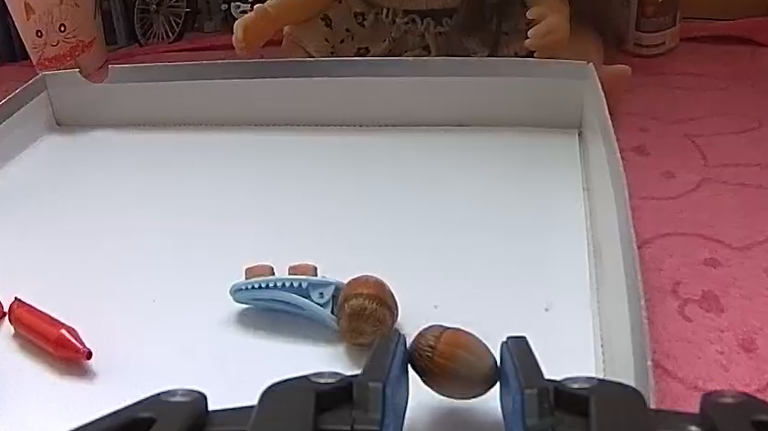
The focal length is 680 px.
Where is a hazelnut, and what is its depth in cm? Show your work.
Position in the image: (367, 307)
Opposite edges: (337, 311), (398, 311)
Size in pixels = 398 − 337 = 61 px
Physical size ≈ 1.8 cm
Distance from the camera = focal length × physical size ÷ size in pixels = 680 × 1.8 ÷ 61 = 20.1 cm
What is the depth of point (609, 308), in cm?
19.1
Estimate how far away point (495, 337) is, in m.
0.20
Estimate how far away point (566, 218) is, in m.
0.26
